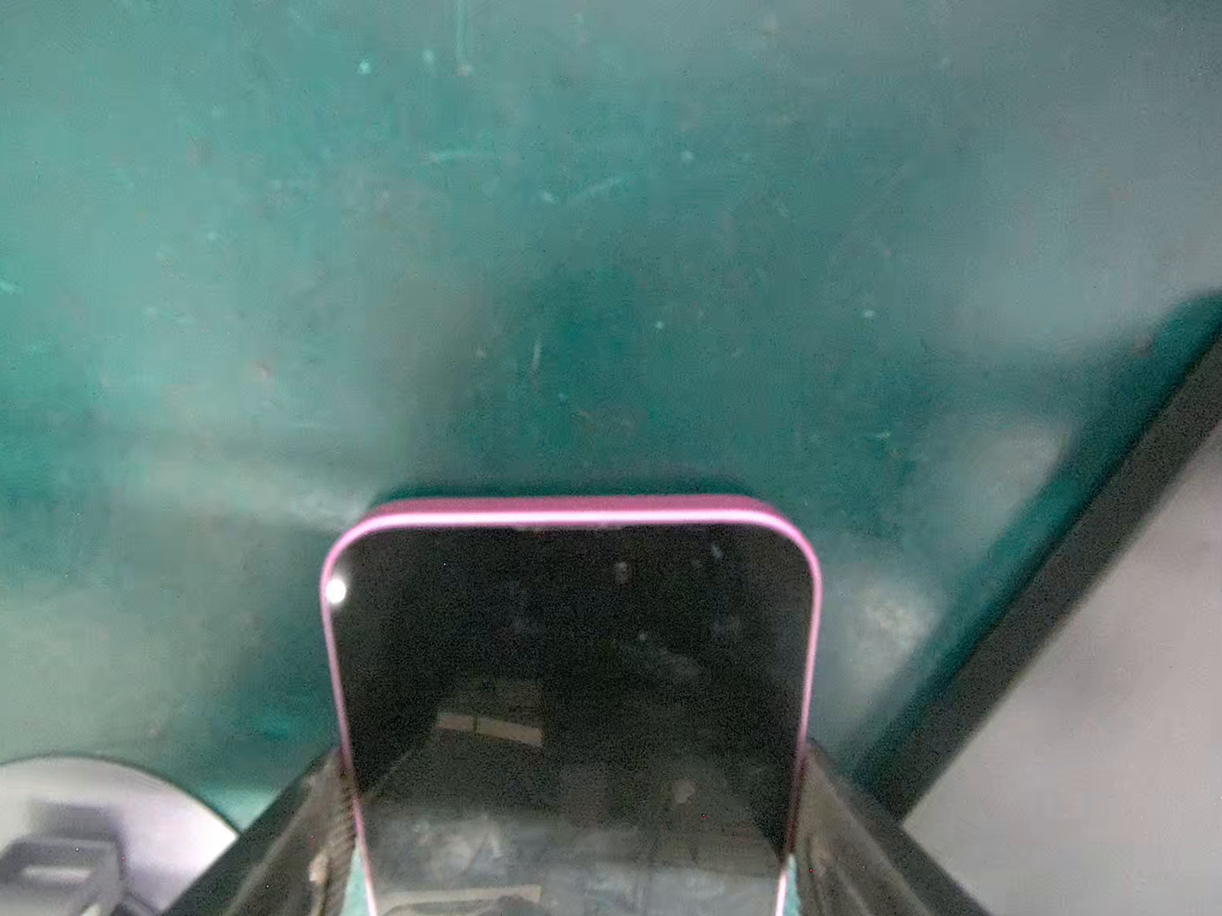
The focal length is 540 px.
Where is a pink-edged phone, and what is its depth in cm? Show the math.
Position in the image: (571, 665)
Edge pixels: (341, 727), (804, 727)
Apparent span = 804 − 341 = 463 px
Actual span ≈ 7.3 cm
Depth = focal length × actual span ÷ apparent span = 540 × 7.3 ÷ 463 = 8.5 cm
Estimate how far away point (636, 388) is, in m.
0.08
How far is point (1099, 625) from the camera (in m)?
0.08
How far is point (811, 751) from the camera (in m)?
0.09
